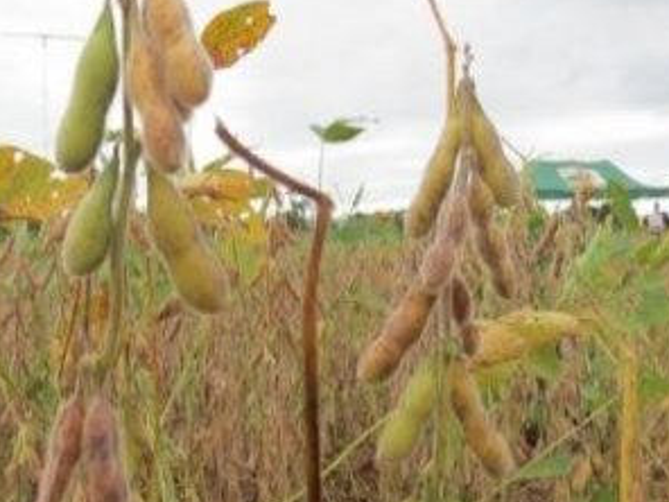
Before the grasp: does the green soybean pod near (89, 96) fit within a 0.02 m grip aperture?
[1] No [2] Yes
[2] Yes
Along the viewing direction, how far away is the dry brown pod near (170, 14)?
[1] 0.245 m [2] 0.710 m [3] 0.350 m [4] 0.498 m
[4] 0.498 m
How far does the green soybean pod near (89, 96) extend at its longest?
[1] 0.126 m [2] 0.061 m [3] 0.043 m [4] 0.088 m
[3] 0.043 m
